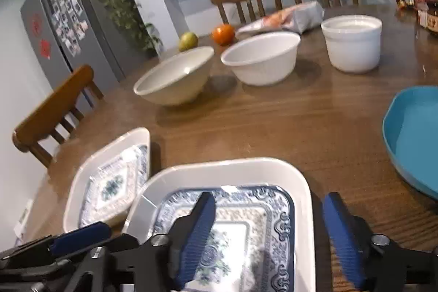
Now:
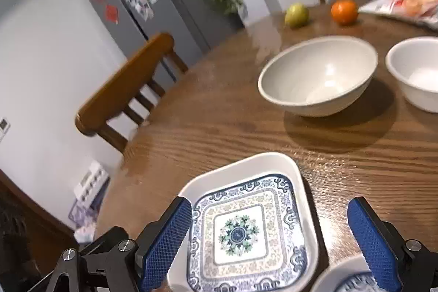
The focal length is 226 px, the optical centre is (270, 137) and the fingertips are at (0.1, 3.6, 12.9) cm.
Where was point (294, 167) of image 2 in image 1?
[149, 135]
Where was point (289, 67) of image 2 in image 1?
[163, 73]
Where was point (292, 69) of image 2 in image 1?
[164, 74]
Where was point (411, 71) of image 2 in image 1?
[244, 58]
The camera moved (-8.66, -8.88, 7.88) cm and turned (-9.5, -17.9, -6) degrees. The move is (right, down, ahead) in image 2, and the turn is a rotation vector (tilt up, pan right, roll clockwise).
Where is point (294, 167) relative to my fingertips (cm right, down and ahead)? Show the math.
Match in image 1: (149, 135)
Lens distortion: significant, but it mostly cancels in the depth
Corrected for the turn = (149, 135) rotated by (9.5, 17.9, 6) degrees = (230, 91)
Parallax in y = 91 - 167 = -76 px
Pixels from centre = 91 - 137 = -46 px
Depth = (focal length · move down - pixels from centre · move ahead) / parallax = (226 · (-8.88) - (-46) · 7.88) / (-76) = (-2006.88 - (-362.48)) / (-76) = -1644.4 / (-76) = 21.6 cm
Right of the camera ≈ 2.4 cm
Down from the camera ≈ 3.0 cm
From the fingertips = (right, down, depth) - fingertips = (2.4, 3.0, 21.6) - (0.1, 3.6, 12.9) = (2.3, -0.6, 8.7) cm
Between the fingers? no
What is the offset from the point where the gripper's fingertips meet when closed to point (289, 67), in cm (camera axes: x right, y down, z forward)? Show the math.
Match in image 1: (163, 73)
Lens distortion: too large to triangulate
Depth ≈ 29.4 cm
Right of the camera ≈ 2.6 cm
Down from the camera ≈ -9.5 cm
From the fingertips = (right, down, depth) - fingertips = (2.6, -9.5, 29.4) - (0.1, 3.6, 12.9) = (2.5, -13.1, 16.5) cm
Between the fingers? no
